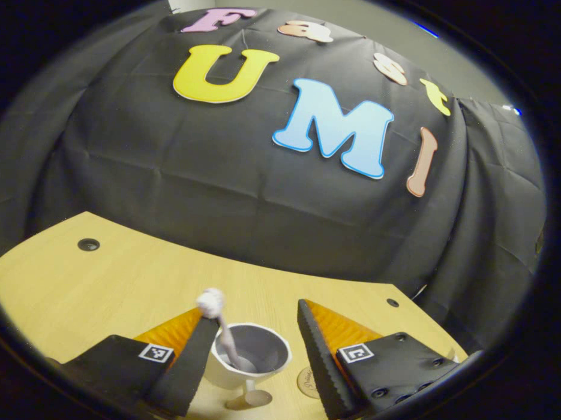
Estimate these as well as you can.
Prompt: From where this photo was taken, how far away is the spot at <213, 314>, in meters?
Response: 0.105 meters

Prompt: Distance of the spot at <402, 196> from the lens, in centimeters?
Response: 61.4 centimeters

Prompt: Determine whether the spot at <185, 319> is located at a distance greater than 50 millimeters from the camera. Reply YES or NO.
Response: YES

